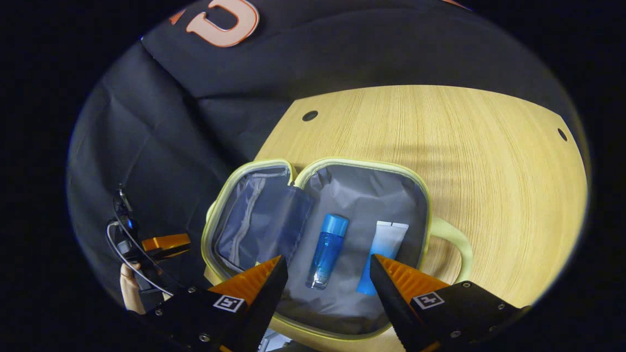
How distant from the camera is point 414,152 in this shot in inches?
12.11

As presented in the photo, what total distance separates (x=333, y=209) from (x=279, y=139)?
1.156 ft

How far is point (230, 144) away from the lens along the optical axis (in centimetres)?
77.7

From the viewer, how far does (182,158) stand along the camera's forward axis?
0.584 m

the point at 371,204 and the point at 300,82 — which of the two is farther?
the point at 300,82

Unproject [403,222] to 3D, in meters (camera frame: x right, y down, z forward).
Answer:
(0.124, 0.072, 0.211)

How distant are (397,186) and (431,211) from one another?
74 millimetres

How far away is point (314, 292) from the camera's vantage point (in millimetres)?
217

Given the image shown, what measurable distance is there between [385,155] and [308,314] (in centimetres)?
36.1

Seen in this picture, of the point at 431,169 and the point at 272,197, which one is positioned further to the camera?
the point at 272,197

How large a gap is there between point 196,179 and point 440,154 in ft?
2.767

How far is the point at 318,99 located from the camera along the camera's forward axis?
58.0 centimetres

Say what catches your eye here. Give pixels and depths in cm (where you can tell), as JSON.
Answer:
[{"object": "white-and-blue tube", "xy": [384, 249], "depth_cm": 19.7}, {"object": "blue bottle", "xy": [327, 250], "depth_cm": 23.5}, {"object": "light wood-grain table", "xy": [493, 163]}]

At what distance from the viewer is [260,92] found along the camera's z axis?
1.858 ft

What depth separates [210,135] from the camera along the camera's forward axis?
69.7 cm

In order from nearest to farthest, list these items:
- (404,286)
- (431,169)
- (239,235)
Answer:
(404,286) < (431,169) < (239,235)

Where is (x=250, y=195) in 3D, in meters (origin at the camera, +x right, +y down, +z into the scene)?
(-0.144, 0.049, 0.387)

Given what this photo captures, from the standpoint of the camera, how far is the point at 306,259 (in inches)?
10.32
